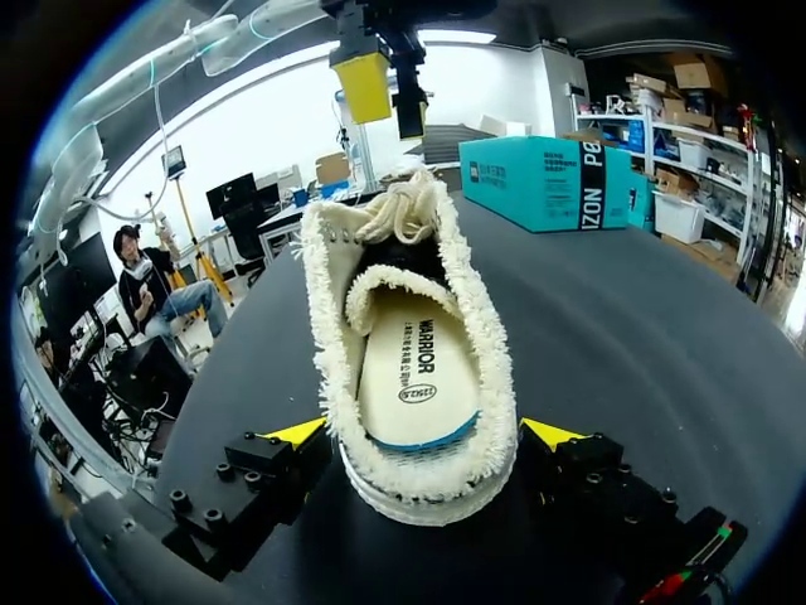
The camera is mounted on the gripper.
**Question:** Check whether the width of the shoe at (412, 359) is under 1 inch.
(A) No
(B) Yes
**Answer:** (A)

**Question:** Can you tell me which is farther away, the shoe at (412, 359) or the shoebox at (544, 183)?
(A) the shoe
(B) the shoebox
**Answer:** (B)

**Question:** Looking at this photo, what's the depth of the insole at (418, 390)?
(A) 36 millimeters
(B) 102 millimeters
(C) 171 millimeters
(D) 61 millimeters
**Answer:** (B)

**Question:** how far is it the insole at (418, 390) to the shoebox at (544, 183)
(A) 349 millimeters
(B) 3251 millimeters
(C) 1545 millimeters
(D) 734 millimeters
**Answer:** (A)

